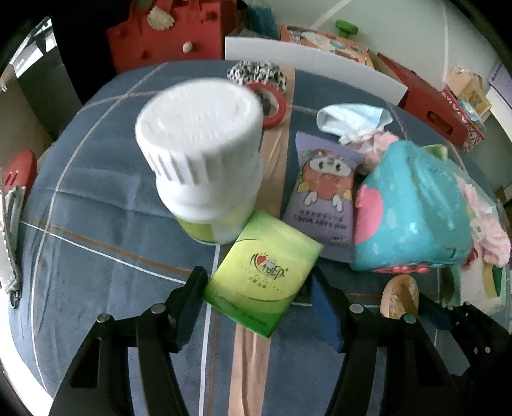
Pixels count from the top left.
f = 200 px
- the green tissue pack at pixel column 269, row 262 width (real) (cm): 4
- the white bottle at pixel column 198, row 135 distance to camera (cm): 6
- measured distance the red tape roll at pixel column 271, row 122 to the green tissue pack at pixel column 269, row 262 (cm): 14
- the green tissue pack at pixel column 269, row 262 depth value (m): 0.11
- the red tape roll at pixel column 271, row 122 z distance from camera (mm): 178
